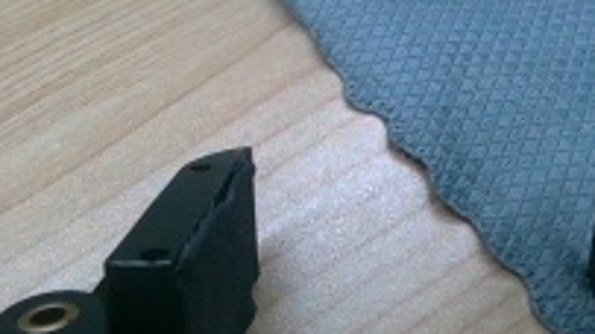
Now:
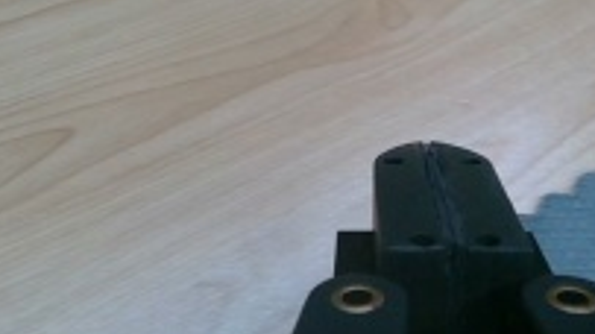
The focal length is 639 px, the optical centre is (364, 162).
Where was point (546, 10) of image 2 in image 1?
out of view
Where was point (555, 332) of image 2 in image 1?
on the gripper
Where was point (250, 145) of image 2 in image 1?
out of view
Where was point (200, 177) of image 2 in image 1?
out of view
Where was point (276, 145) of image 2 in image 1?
out of view
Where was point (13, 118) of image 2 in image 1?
out of view
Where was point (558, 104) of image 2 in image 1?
out of view
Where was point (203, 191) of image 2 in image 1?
out of view
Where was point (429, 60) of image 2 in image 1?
out of view
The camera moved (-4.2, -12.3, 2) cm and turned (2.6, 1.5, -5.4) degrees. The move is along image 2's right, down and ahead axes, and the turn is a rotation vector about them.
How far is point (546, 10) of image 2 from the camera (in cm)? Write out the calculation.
Same point in image 1: out of view, so can't triangulate
Estimated depth ≈ 21.7 cm
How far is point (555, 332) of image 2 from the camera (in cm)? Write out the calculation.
Same point in image 1: it moves with the camera, so can't triangulate
Estimated depth ≈ 6.8 cm
